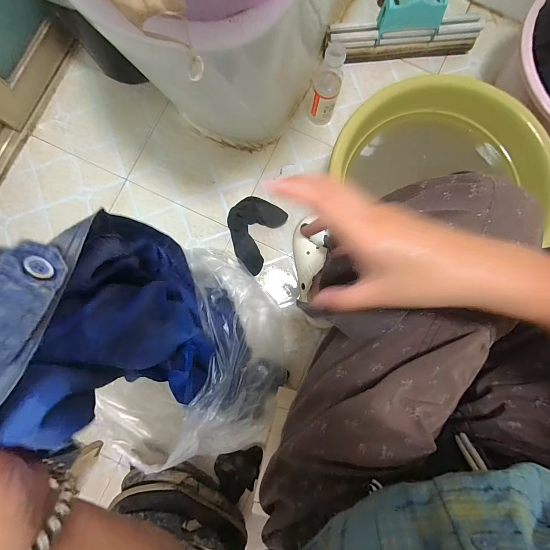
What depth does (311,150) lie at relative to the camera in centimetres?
76.2

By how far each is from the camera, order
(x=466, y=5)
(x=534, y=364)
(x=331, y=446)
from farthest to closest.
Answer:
(x=466, y=5)
(x=534, y=364)
(x=331, y=446)

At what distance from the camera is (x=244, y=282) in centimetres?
68.7

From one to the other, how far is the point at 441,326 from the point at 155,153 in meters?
0.76

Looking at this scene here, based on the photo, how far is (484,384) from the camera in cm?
38.9

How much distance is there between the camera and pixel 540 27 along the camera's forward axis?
0.62m

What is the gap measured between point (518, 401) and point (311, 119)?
2.358ft

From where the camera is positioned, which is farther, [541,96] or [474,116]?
[474,116]

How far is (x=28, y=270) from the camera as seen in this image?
174mm

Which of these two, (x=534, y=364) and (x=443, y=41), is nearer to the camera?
(x=534, y=364)

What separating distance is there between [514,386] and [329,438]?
0.24m

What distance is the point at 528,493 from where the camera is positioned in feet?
0.77

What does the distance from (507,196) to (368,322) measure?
159 mm

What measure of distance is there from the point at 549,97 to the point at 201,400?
2.938ft

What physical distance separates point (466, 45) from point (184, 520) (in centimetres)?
127.5

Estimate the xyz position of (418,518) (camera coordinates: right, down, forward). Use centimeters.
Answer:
(10.8, 18.3, 23.0)

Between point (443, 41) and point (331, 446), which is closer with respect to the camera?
point (331, 446)

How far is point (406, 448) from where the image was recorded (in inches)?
11.79

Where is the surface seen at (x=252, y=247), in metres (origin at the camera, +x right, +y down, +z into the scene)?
(-0.052, -0.063, 0.713)

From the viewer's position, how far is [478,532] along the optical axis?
0.20 meters

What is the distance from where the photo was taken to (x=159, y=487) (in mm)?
594

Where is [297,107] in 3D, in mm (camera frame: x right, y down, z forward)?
(57, -427, 778)

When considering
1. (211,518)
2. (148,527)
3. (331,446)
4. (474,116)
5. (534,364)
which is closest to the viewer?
(148,527)
